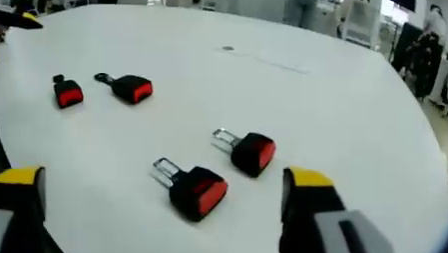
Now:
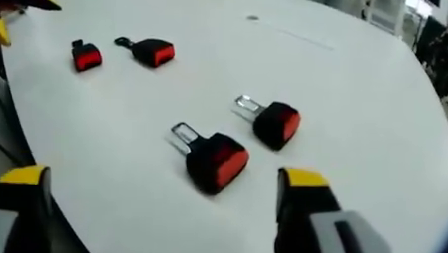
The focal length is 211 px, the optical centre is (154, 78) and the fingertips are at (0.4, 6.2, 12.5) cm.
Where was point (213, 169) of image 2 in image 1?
[195, 199]
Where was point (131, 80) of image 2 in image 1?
[111, 117]
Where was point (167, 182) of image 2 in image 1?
[152, 214]
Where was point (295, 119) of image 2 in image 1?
[270, 148]
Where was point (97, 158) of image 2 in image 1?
[84, 193]
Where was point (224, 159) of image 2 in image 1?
[205, 189]
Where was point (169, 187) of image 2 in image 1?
[154, 218]
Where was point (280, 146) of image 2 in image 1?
[257, 173]
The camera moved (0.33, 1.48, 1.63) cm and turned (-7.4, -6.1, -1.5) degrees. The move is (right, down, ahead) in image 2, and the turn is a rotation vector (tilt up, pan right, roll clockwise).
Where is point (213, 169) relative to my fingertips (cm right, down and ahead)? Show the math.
In image 1: (195, 199)
Lens distortion: too large to triangulate
Depth: about 16.3 cm
Right of the camera: about 5.0 cm
Down from the camera: about 7.8 cm
From the fingertips = (right, down, depth) - fingertips = (5.0, 7.8, 16.3) - (0.4, 6.2, 12.5) = (4.6, 1.6, 3.8) cm
Is that point where the fingertips would close? no
